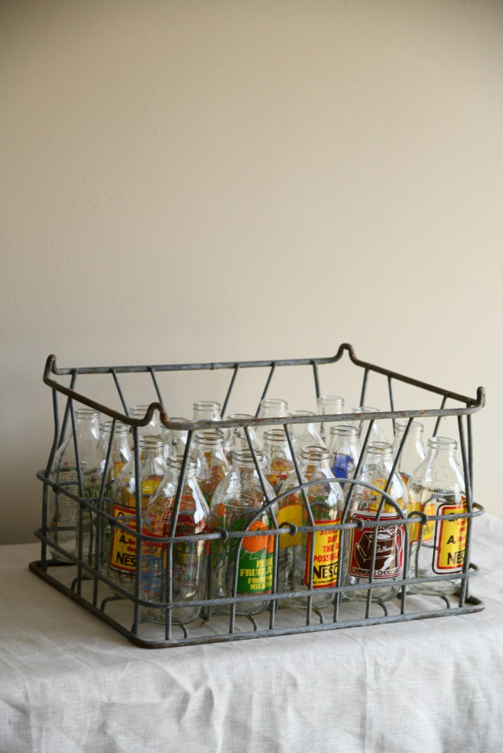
Question: Compared to 0.029 metres, is the clear glass bottle located at <181, 551> wider?
Answer: yes

Question: Estimate the camera's range to the green bottle label located at <256, 563>. Tell me briefly.
Answer: The camera is 1.44 metres from the green bottle label located at <256, 563>.

Question: Work out how long the vertical wire bar of crate located at <171, 535> is. Tell me briefly.
Answer: I make the vertical wire bar of crate located at <171, 535> about 0.21 metres.

Question: Give an estimate of the overall length of the yellow bottle label located at <129, 516>. Tell me briefly.
Answer: Around 0.11 metres long.

Question: The clear glass bottle located at <181, 551> and the yellow bottle label located at <129, 516>: distance? Tell me briefly.
Answer: roughly 0.09 metres

